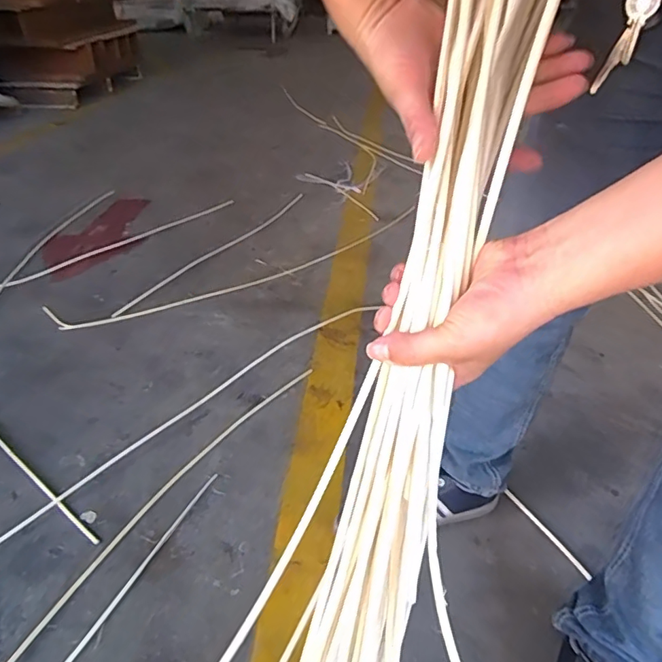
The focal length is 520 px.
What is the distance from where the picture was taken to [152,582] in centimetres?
74.3

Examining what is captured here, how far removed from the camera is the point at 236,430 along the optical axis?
1.009 m

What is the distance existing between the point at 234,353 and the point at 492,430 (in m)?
0.655

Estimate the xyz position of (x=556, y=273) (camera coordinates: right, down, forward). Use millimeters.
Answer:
(139, -35, 323)

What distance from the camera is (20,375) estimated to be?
3.740 feet

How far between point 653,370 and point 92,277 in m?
1.477

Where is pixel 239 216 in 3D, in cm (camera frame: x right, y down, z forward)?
(-32.6, -40.7, 190.4)

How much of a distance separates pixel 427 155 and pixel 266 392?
81.4 cm

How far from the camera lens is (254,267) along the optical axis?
1.562 m

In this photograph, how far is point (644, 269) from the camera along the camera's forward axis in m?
0.305

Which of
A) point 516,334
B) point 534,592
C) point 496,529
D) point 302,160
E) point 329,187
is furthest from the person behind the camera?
point 302,160

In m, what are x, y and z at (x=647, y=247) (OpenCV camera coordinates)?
(0.181, -0.047, 0.299)

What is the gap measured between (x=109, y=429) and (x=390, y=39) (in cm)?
88.2

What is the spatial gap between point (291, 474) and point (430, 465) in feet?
1.938

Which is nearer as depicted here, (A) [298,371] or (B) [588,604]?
(B) [588,604]

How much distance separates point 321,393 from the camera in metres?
1.094

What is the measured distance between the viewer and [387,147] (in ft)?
8.539

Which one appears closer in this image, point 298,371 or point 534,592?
point 534,592

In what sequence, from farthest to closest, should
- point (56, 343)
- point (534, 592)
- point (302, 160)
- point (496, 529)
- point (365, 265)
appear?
point (302, 160)
point (365, 265)
point (56, 343)
point (496, 529)
point (534, 592)

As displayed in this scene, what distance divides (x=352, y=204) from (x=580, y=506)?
1388 mm

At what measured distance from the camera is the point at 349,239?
1.701 metres

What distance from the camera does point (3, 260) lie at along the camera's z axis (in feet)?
5.213

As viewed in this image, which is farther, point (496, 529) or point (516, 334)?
point (496, 529)
